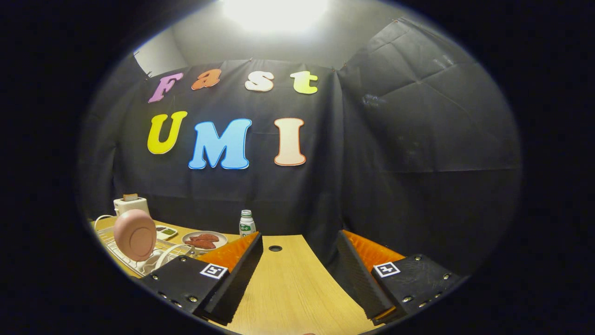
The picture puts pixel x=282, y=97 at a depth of 845 mm.
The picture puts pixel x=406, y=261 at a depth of 63 mm.
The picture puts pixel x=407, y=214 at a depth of 442 mm.
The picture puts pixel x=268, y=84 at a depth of 843 mm.
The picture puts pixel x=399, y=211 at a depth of 481 mm.
